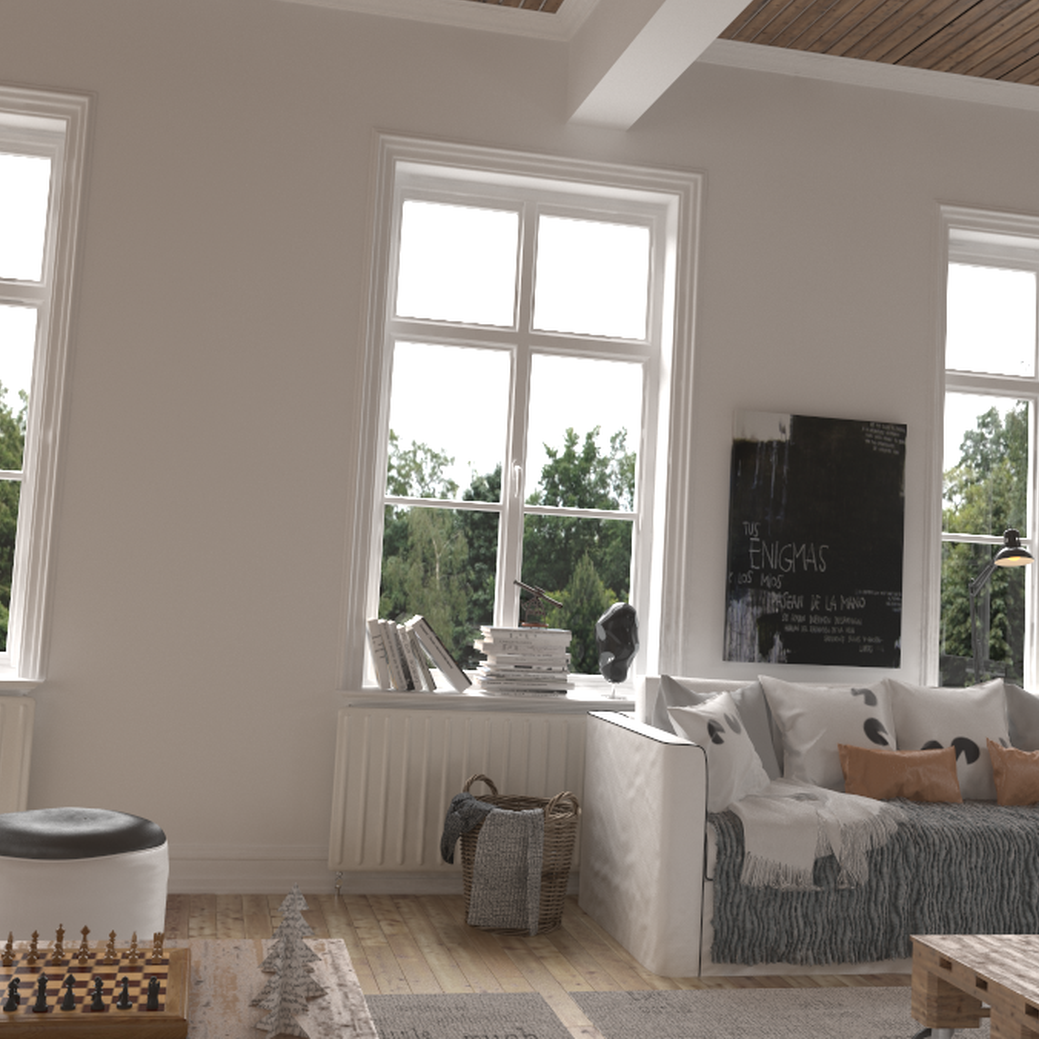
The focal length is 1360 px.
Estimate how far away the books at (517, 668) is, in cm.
480.1
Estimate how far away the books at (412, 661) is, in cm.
471.5
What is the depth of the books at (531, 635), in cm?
481.1
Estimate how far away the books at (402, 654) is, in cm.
470.5
